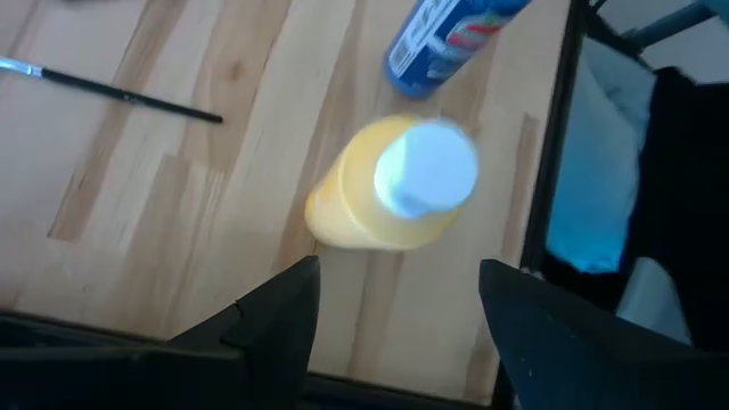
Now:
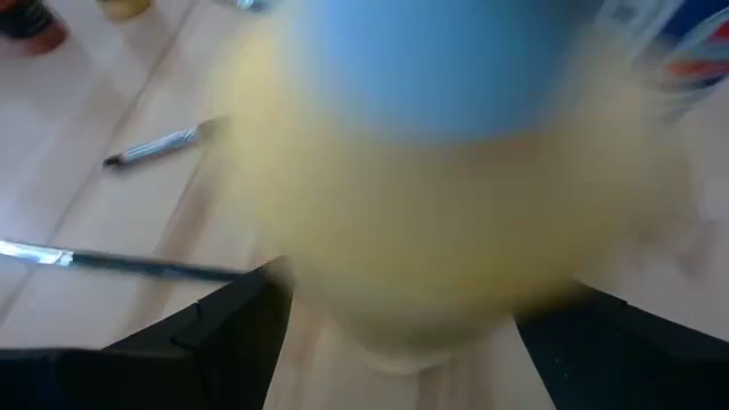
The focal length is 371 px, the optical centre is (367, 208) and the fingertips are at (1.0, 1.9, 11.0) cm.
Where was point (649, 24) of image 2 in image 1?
[431, 28]
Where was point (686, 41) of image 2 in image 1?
[455, 32]
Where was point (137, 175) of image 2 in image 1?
[88, 7]
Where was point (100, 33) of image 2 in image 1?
out of view
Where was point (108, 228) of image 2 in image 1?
[68, 53]
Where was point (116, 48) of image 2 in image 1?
out of view
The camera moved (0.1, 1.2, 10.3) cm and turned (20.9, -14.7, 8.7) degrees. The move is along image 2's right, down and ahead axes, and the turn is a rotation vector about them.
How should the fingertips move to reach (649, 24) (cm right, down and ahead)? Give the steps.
In image 1: (431, 28)
Lens distortion: small
Without the rotation = (431, 28) rotated by (-20.9, 14.7, -8.7) degrees = (506, 155)
Parallax in x = 506 - 649 = -143 px
Pixels from centre = 506 - 367 = 139 px
Depth = (focal length · move right - pixels from centre · move ahead) / parallax = (371 · 0.1 - 139 · 10.3) / (-143) = (37.1 - 1431.7) / (-143) = -1394.6 / (-143) = 9.8 cm
Right of the camera = (x - centre x) · depth / focal length = (649 - 367) · 9.8 / 371 = 7.4 cm
Down from the camera = (y - centre y) · depth / focal length = (24 - 208) · 9.8 / 371 = -4.9 cm
From the fingertips = (right, down, depth) - fingertips = (7.4, -4.9, 9.8) - (1.0, 1.9, 11.0) = (6.4, -6.8, -1.2) cm
Between the fingers? no
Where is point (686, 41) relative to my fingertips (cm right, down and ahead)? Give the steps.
In image 1: (455, 32)
Lens distortion: small
Without the rotation = (455, 32) rotated by (-20.9, 14.7, -8.7) degrees = (531, 153)
Parallax in x = 531 - 686 = -155 px
Pixels from centre = 531 - 367 = 164 px
Depth = (focal length · move right - pixels from centre · move ahead) / parallax = (371 · 0.1 - 164 · 10.3) / (-155) = (37.1 - 1689.2) / (-155) = -1652.1 / (-155) = 10.7 cm
Right of the camera = (x - centre x) · depth / focal length = (686 - 367) · 10.7 / 371 = 9.2 cm
Down from the camera = (y - centre y) · depth / focal length = (41 - 208) · 10.7 / 371 = -4.8 cm
From the fingertips = (right, down, depth) - fingertips = (9.2, -4.8, 10.7) - (1.0, 1.9, 11.0) = (8.2, -6.7, -0.3) cm
Between the fingers? no
